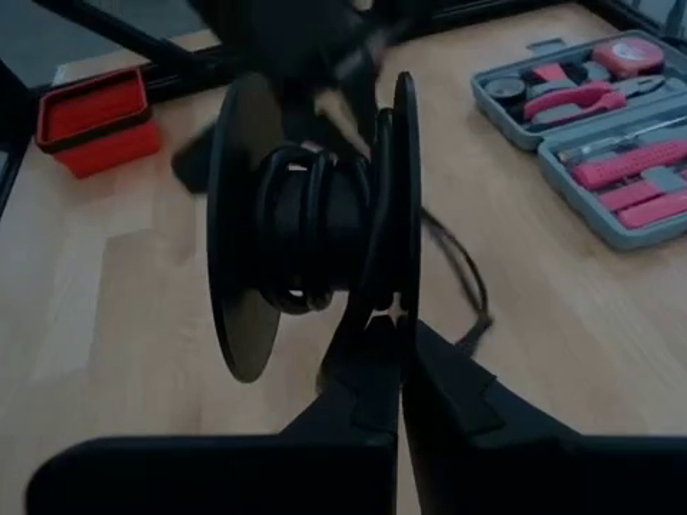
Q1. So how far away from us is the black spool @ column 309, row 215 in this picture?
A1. 0.103 m

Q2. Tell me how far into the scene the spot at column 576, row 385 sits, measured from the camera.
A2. 0.285 m

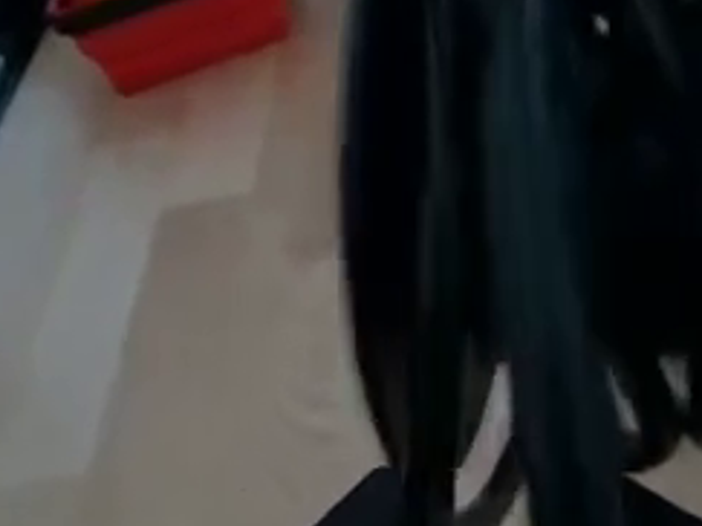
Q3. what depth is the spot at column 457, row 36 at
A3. 0.087 m

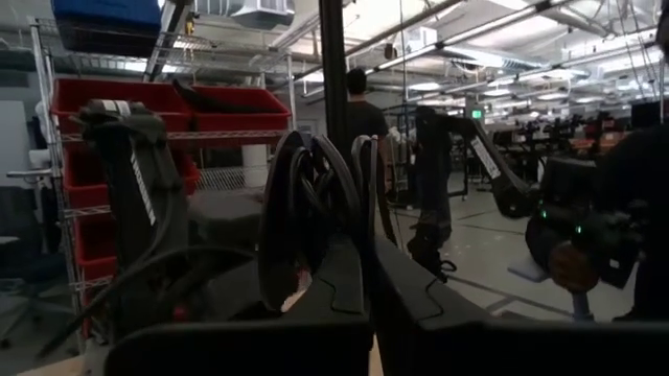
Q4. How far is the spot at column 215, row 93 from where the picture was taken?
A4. 2.008 m

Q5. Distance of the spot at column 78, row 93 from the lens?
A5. 1.652 m

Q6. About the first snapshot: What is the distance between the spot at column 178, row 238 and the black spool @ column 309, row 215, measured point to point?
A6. 0.351 m

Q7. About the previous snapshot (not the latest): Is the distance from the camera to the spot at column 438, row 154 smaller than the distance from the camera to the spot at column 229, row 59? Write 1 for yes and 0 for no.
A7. 1

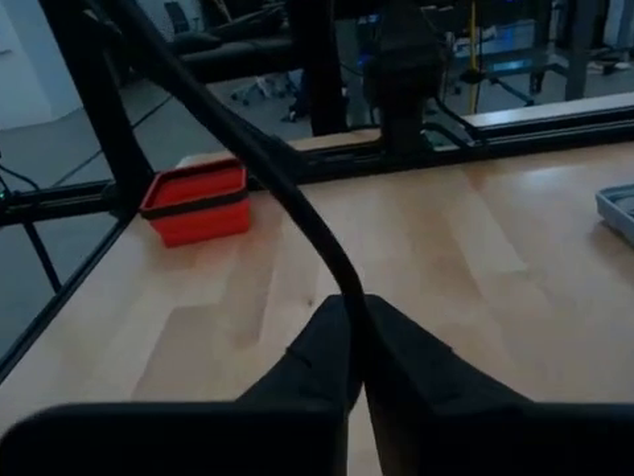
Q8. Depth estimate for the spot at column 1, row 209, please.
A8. 0.610 m

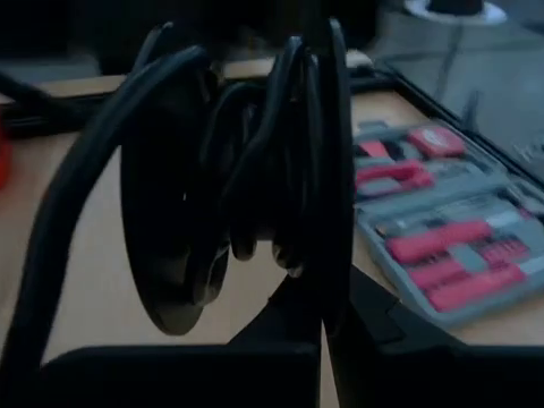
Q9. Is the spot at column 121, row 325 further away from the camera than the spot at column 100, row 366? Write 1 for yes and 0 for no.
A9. 1

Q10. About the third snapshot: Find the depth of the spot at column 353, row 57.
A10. 5.321 m

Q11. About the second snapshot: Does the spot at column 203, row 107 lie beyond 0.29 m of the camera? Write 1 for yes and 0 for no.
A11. 1

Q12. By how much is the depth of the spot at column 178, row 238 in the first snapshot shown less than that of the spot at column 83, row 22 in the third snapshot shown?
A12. 1.081 m

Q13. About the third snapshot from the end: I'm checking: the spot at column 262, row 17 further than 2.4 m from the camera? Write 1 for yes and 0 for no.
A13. 1

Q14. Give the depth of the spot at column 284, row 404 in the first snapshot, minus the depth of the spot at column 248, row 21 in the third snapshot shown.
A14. -3.512 m

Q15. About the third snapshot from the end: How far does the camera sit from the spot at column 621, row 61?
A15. 4.954 m

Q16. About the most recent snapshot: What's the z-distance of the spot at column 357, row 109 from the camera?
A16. 0.560 m

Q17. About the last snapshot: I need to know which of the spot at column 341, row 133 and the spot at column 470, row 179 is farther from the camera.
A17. the spot at column 470, row 179

